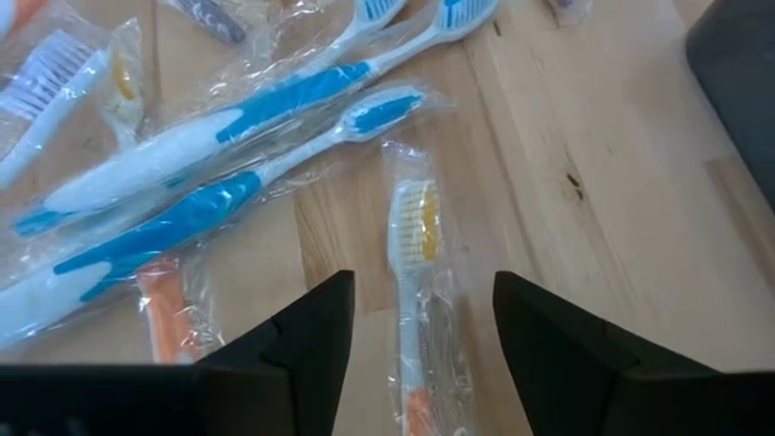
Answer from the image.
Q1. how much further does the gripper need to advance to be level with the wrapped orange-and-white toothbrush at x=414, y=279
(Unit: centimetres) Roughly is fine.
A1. 2 centimeters

